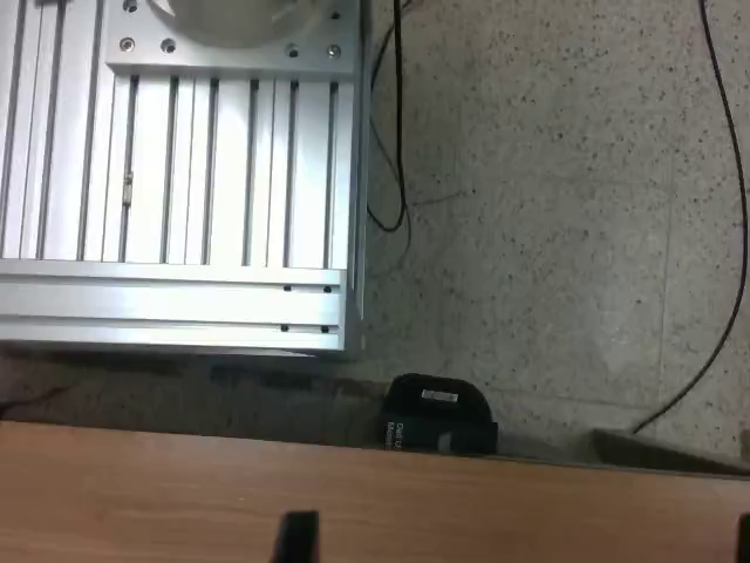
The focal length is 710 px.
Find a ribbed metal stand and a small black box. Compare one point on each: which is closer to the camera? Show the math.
Ribbed metal stand: pixel (175, 175), depth ≈ 59.5 cm
Small black box: pixel (435, 418), depth ≈ 89.0 cm
Comparison: 59.5 < 89.0
Closer to the camera: ribbed metal stand
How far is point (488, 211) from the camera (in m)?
1.35
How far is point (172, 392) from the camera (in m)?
1.31
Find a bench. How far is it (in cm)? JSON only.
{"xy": [352, 492], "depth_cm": 56.9}
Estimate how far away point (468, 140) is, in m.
1.37
